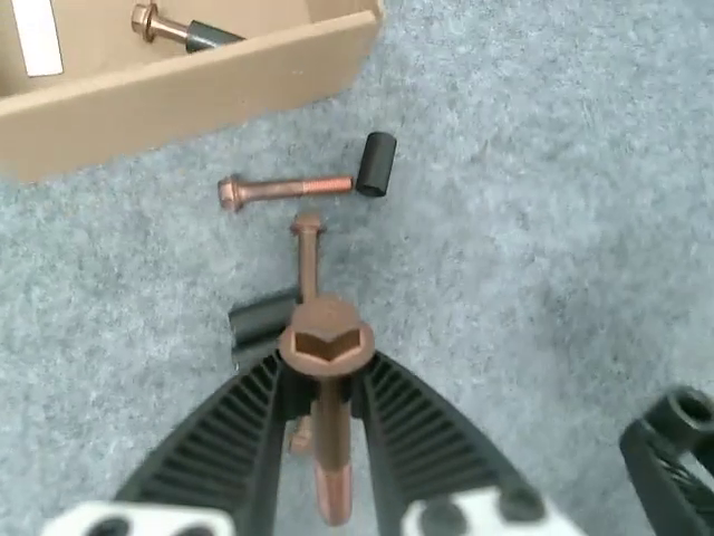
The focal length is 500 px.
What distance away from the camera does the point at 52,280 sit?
250 mm

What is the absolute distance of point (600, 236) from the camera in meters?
0.332

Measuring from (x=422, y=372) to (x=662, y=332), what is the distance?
0.169 meters

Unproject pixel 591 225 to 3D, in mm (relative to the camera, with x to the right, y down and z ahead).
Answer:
(155, -28, 332)

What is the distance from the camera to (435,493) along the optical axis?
8.3 centimetres

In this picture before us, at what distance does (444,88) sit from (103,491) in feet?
0.970

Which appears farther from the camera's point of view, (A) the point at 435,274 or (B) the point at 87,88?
(A) the point at 435,274

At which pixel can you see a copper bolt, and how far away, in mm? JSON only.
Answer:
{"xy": [326, 350], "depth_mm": 111}

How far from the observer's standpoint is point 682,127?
36.7 cm

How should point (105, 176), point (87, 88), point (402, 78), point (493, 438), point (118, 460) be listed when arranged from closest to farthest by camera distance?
point (87, 88) < point (118, 460) < point (105, 176) < point (493, 438) < point (402, 78)

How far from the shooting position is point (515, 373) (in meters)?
0.299

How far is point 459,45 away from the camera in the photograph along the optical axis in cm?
33.5

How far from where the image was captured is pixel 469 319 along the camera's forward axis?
299 mm

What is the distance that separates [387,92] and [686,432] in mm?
239

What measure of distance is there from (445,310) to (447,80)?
0.492 feet

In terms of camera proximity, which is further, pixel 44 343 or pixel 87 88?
pixel 44 343

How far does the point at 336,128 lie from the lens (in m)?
0.303

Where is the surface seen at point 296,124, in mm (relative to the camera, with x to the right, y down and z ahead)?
(-35, -84, 297)
